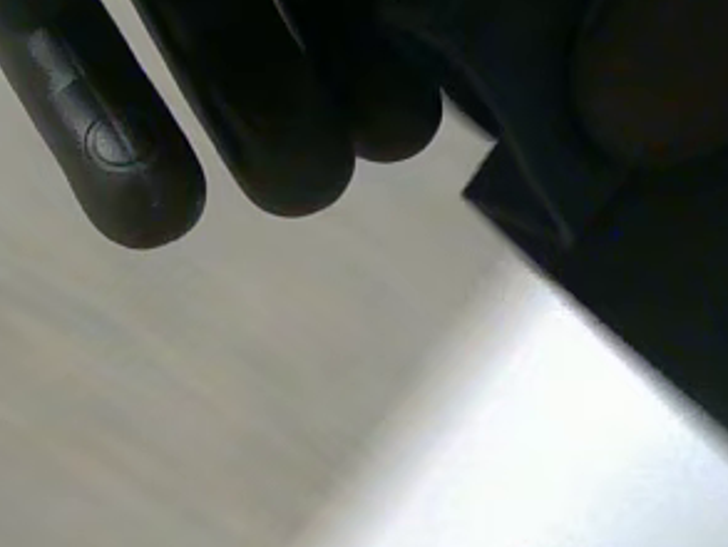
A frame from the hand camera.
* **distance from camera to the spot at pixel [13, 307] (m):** 0.564
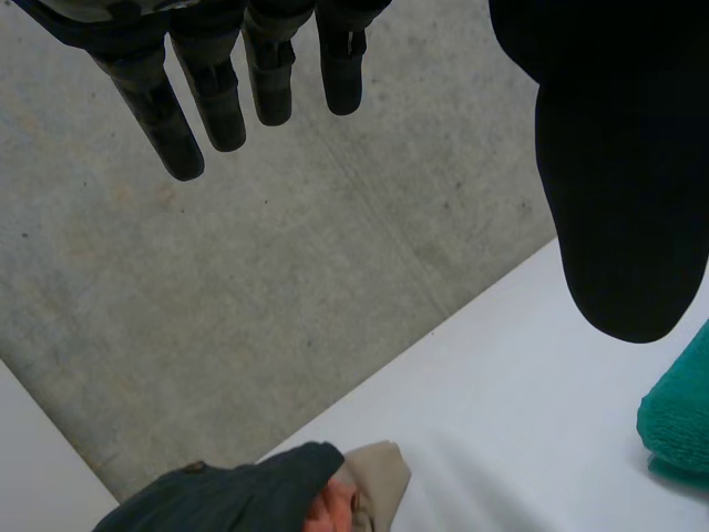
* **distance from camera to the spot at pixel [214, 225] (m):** 0.654
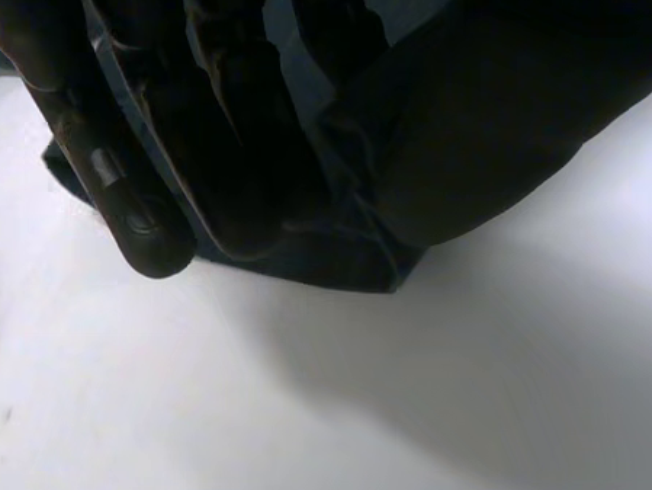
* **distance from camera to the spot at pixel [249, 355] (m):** 0.199
